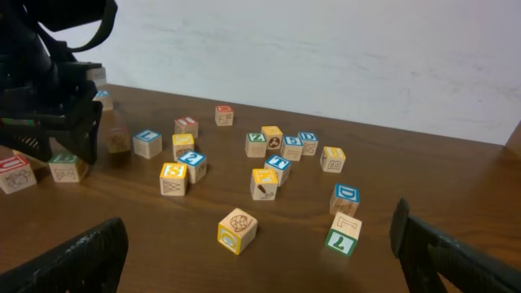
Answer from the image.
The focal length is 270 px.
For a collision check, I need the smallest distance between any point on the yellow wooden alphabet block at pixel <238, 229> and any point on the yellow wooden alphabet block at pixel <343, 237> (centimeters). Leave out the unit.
8.1
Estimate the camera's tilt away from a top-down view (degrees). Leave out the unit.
59
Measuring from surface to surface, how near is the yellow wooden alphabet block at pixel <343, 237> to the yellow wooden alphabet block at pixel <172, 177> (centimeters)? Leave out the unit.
17.9
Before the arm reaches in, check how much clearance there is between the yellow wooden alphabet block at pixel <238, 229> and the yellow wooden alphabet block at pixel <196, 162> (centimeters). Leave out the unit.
9.3
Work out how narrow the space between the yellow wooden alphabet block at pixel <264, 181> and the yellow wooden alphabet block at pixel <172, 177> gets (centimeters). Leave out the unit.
8.2
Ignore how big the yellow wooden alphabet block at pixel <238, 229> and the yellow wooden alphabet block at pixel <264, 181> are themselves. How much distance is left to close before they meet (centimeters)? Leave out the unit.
5.7
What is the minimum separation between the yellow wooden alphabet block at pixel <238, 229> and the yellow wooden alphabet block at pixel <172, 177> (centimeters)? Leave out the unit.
8.0
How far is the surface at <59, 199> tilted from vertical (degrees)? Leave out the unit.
90
